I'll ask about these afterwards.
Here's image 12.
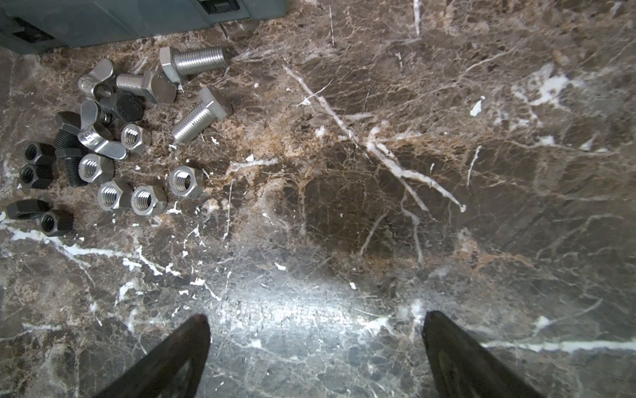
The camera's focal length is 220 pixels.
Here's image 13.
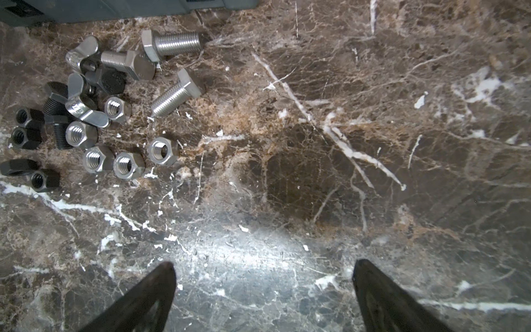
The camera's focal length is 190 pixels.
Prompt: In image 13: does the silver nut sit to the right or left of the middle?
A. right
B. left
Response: B. left

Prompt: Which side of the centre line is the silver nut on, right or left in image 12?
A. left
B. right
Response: A. left

